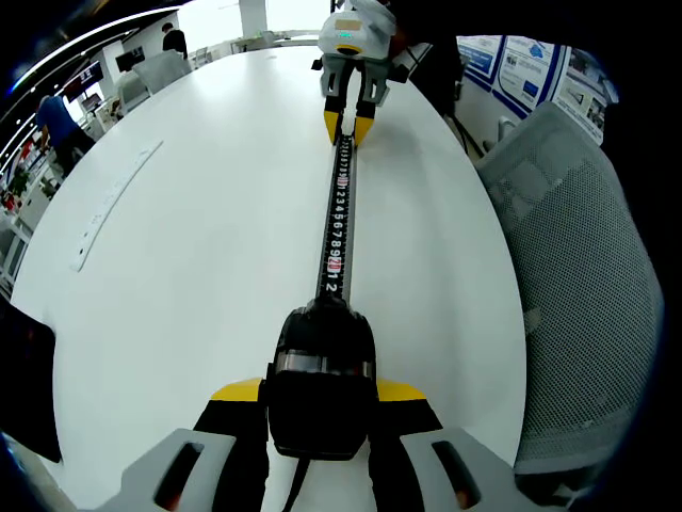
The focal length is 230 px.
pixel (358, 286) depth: 18.6 cm
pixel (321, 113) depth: 33.0 cm
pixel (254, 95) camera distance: 39.8 cm
